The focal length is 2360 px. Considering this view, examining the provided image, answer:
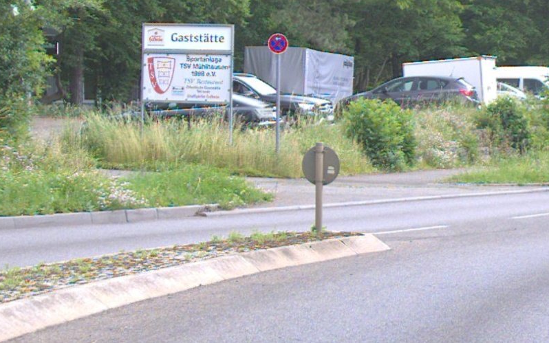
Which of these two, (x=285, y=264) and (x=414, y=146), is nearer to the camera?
(x=285, y=264)

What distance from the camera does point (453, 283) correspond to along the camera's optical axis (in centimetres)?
2069

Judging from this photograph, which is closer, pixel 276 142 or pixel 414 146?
pixel 276 142

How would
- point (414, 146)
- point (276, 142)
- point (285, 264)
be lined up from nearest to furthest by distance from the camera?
point (285, 264)
point (276, 142)
point (414, 146)

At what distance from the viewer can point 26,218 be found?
26815 millimetres

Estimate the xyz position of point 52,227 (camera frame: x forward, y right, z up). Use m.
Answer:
(27.38, -2.57, -0.64)

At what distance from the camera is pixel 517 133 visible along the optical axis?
210 ft

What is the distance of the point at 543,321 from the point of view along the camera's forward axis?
57.5 feet

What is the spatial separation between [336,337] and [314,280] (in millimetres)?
4965

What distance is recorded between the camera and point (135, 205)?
29671 mm

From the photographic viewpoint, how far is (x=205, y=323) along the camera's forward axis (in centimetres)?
1622

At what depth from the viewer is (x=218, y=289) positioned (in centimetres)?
1872

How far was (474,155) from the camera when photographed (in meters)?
58.6

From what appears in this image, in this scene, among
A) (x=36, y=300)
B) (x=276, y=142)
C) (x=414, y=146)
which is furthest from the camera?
(x=414, y=146)

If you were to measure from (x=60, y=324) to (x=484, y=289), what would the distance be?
570 centimetres

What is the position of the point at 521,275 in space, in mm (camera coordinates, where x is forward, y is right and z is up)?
(22422, 2358, -981)

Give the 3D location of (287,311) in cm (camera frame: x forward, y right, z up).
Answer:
(1752, 10, -103)

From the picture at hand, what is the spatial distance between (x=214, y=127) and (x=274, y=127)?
1.32 m

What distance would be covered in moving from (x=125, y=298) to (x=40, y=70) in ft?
75.7

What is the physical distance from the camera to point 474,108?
6319 centimetres

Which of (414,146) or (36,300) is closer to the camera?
(36,300)

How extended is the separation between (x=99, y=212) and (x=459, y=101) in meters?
41.0

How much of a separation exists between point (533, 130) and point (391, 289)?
46.2m
